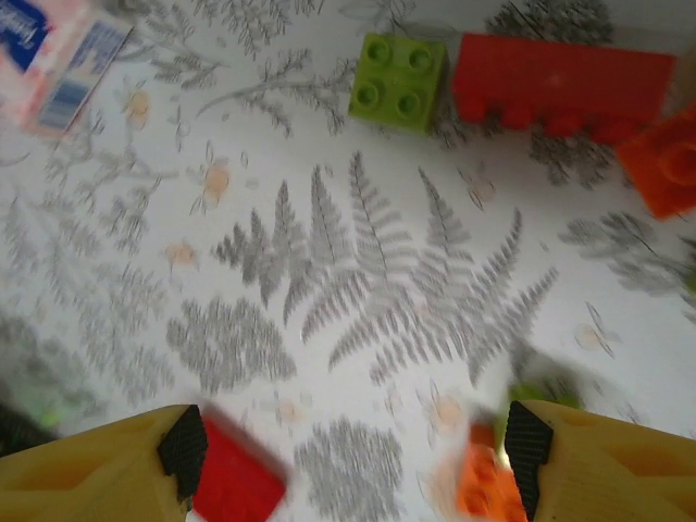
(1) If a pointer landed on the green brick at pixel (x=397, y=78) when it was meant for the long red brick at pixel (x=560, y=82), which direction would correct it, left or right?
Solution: right
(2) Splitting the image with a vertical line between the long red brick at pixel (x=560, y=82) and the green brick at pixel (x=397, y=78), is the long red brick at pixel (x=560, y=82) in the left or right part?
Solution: right
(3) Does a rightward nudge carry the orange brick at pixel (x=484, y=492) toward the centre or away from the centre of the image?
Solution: away from the centre
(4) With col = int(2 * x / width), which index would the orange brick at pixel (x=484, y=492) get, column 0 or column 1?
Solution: column 1
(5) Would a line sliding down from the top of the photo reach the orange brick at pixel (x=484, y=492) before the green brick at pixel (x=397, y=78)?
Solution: no
